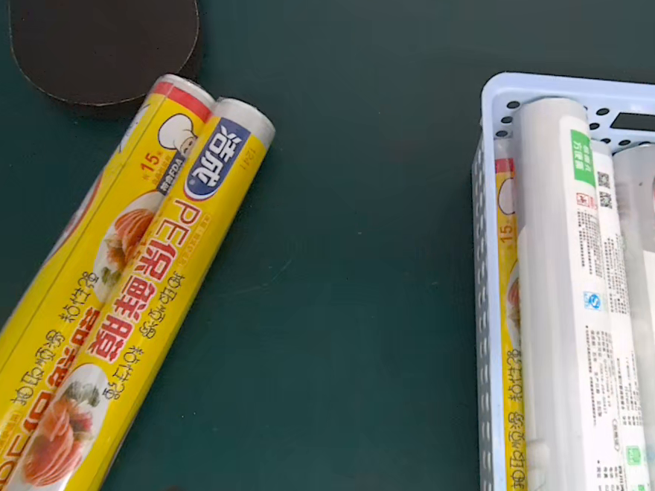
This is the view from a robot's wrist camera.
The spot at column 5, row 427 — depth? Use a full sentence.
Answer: The camera is separated from the spot at column 5, row 427 by 29.7 cm.
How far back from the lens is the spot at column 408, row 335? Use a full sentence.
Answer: Along the camera's viewing axis, the spot at column 408, row 335 is 32.6 cm out.
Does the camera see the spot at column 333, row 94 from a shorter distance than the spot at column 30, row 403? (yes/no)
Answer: no
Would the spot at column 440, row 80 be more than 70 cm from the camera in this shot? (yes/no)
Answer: no
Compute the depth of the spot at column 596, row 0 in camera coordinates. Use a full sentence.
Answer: In camera coordinates, the spot at column 596, row 0 has a depth of 40.0 cm.
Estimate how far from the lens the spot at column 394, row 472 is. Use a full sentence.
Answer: The camera is separated from the spot at column 394, row 472 by 30.2 cm.
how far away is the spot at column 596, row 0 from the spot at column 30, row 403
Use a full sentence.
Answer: The segment joining the spot at column 30, row 403 and the spot at column 596, row 0 has a length of 48.5 cm.
